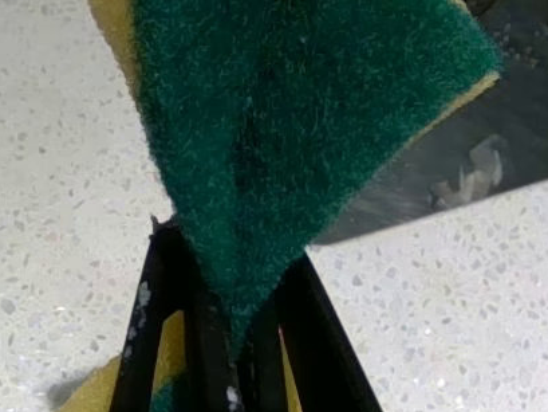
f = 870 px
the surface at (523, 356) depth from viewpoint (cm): 32.8
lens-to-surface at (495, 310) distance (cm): 33.5
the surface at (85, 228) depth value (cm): 33.9
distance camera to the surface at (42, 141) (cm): 35.5
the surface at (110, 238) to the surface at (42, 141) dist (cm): 5.3
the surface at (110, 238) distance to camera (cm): 33.9
